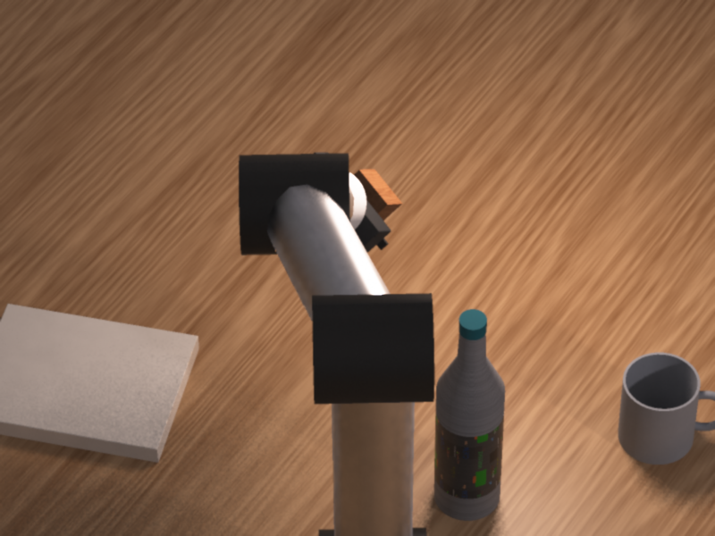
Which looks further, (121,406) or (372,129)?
(372,129)

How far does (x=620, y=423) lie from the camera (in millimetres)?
3301

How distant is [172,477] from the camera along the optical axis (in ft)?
10.799

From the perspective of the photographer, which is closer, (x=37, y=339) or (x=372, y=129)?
(x=37, y=339)

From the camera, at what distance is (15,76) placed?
3.752 metres

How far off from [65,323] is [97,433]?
0.178 m

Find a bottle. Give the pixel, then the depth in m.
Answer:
(469, 427), 3.124 m

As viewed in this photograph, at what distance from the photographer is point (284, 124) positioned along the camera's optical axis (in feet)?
12.097

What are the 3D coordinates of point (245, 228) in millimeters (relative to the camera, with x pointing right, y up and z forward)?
(-115, 41, 2933)

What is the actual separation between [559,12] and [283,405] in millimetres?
776

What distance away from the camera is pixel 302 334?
11.287 feet

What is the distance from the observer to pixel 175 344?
3.398 metres

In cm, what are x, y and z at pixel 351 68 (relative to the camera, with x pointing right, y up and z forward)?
(-0.8, 26.3, 375.9)

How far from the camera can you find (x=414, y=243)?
3542 millimetres

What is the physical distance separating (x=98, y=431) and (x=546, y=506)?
1.721ft

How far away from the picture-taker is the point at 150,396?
3343 millimetres

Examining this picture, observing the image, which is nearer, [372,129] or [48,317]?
[48,317]

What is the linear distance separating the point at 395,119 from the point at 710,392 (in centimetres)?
65.0
